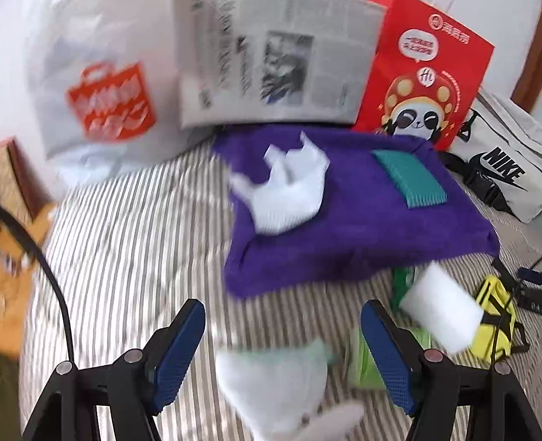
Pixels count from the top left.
Query: Point (250, 209) nearer to the lens than point (431, 102)? (Y/N)
Result: Y
Query: In terms of depth, which comes first from the camera: the white sponge block at (440, 310) or point (182, 199)? It may not be in the frame, in which case answer unknown.
Result: white sponge block at (440, 310)
Query: What's the range from the camera to the crumpled white tissue at (287, 191) in mm? Digits only. It may not be in the frame, in which case answer unknown.
Result: 246
